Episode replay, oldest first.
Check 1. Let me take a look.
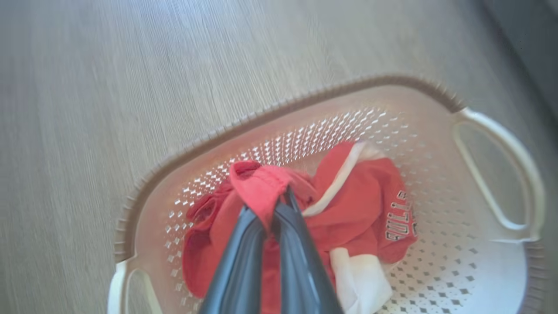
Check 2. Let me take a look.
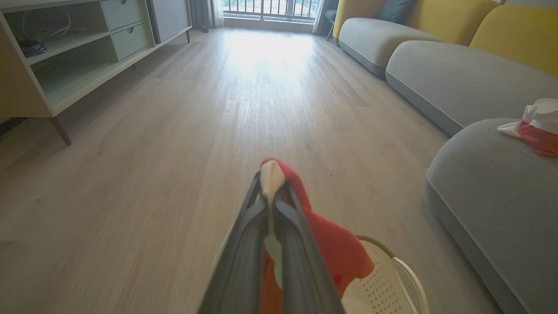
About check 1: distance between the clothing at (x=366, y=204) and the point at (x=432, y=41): 38.3 cm.
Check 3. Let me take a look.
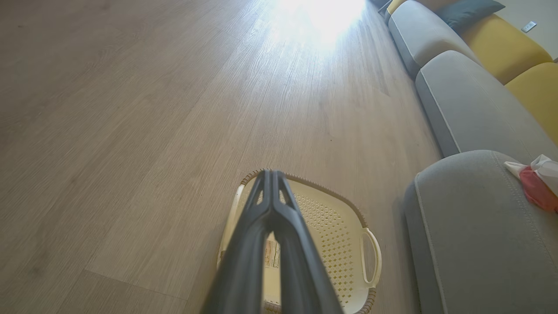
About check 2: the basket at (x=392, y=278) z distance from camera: 42.4 cm.
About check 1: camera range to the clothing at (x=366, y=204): 19.1 cm.
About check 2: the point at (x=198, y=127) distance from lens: 104.2 cm.
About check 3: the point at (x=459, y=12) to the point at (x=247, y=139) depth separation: 128.1 cm.
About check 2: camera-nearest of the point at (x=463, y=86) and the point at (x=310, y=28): The point at (x=463, y=86).
